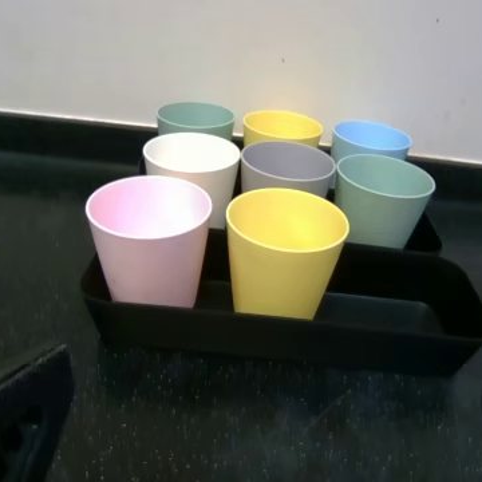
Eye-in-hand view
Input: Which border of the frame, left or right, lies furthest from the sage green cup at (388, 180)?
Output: left
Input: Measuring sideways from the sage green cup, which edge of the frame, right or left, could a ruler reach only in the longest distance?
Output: left
